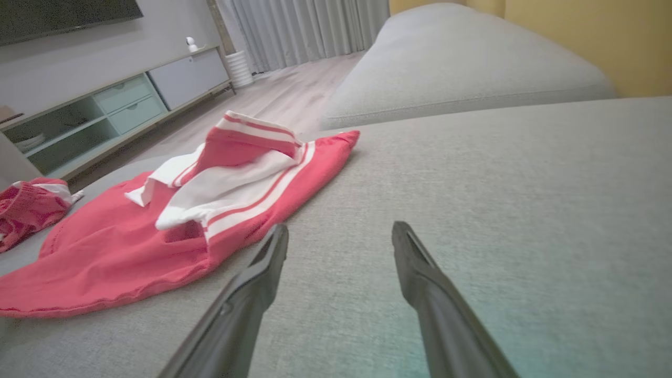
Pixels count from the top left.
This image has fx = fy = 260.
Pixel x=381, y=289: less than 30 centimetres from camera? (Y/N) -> Y.
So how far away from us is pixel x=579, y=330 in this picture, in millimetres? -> Approx. 113 millimetres.
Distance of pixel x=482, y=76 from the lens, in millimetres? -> Approx. 476 millimetres.
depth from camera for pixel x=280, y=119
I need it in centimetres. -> Approx. 176 centimetres.
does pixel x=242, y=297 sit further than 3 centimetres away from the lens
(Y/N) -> Y.
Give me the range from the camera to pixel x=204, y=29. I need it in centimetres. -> Approx. 283 centimetres.
